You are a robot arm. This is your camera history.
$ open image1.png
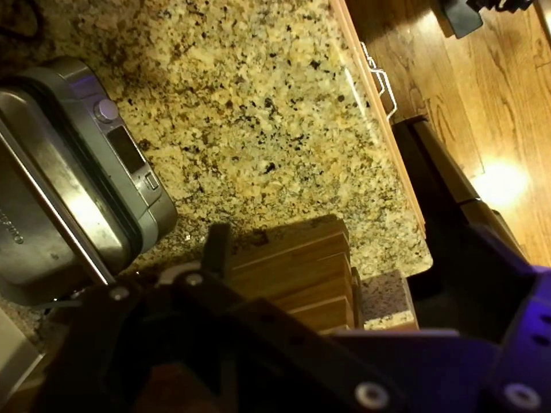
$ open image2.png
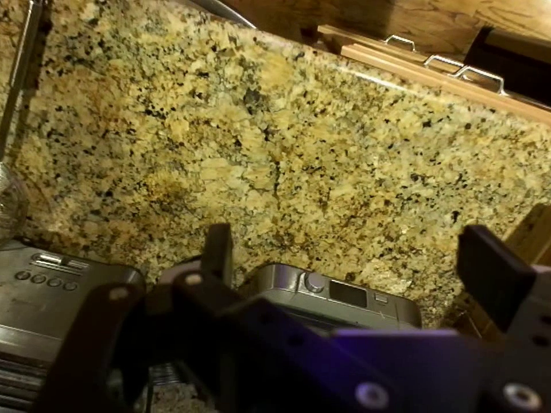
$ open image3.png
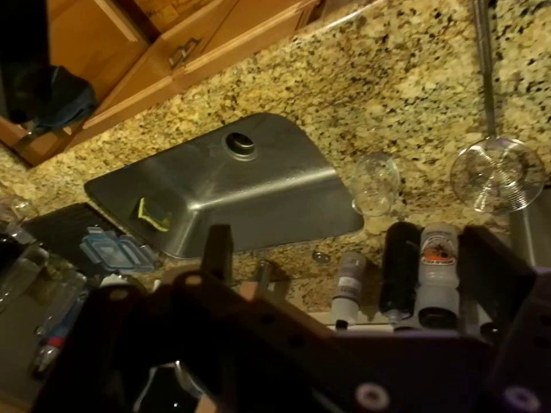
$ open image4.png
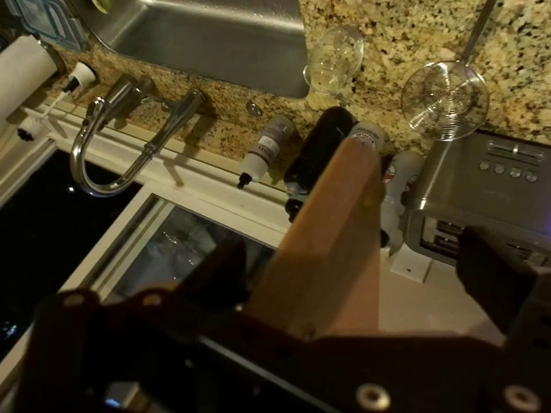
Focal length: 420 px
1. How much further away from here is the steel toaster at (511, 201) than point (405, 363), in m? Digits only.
0.583
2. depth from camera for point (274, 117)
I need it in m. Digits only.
1.066
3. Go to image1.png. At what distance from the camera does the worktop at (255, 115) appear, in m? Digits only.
0.600
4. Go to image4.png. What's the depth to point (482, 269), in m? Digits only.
0.143
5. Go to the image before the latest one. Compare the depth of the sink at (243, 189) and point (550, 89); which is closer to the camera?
point (550, 89)
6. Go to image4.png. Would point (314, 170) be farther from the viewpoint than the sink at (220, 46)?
No
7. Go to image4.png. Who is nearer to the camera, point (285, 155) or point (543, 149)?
point (543, 149)
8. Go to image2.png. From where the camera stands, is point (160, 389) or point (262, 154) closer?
point (262, 154)
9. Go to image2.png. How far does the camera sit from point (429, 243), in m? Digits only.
0.686
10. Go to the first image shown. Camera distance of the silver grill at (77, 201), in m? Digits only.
0.541
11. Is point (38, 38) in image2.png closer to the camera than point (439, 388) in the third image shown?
No
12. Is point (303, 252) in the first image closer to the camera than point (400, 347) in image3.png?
No
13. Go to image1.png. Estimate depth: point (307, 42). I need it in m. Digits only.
0.549
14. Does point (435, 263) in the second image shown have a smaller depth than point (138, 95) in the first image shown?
No
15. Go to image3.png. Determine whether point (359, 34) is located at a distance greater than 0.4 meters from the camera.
Yes
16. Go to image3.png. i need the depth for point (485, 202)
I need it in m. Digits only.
0.794
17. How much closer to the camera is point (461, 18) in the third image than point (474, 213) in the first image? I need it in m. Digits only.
0.238
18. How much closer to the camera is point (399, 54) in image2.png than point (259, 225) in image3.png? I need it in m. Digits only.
0.507
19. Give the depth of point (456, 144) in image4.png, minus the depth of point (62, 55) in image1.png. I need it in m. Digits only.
0.156
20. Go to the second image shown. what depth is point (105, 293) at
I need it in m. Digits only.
0.105
